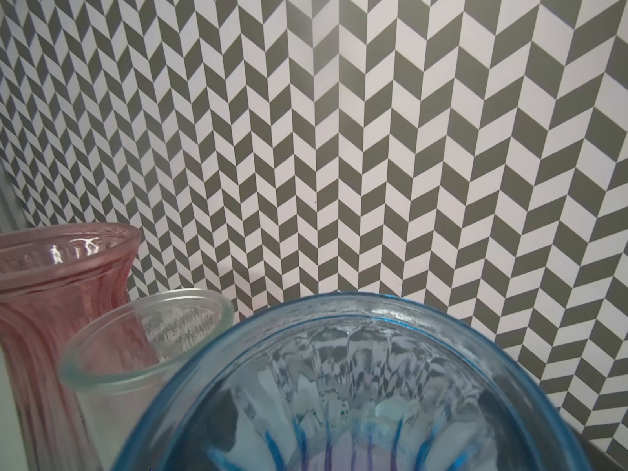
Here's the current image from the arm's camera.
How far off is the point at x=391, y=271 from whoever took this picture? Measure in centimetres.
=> 28.6 cm
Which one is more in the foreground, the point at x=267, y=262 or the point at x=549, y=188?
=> the point at x=549, y=188
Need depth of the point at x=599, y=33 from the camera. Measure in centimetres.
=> 18.0 cm
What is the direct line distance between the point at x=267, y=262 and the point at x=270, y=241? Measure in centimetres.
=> 2.8 cm
